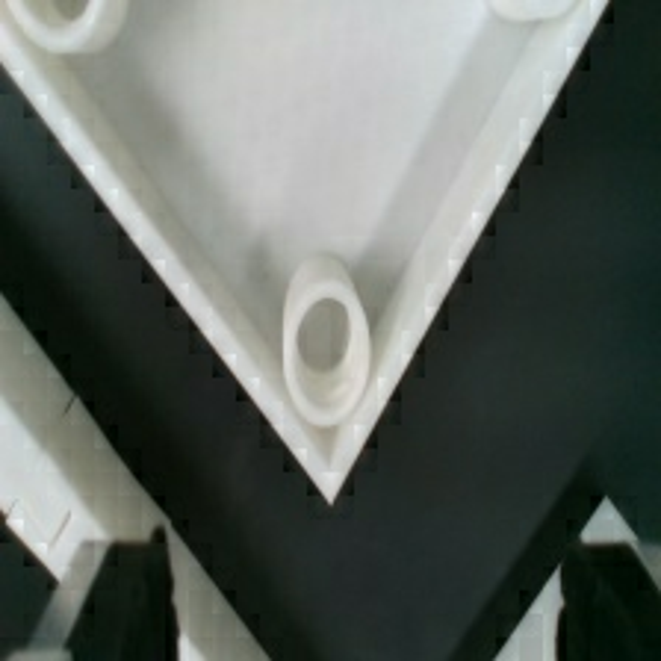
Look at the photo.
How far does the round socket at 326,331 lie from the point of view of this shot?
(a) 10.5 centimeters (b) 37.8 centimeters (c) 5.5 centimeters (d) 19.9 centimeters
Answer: d
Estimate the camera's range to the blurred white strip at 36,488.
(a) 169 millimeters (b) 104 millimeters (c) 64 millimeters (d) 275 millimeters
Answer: a
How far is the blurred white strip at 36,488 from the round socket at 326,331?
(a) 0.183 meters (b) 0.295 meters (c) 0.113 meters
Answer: c
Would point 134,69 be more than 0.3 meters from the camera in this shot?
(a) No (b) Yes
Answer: a
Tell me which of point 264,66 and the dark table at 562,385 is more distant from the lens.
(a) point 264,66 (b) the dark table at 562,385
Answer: b
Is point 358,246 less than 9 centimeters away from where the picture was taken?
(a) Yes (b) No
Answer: b
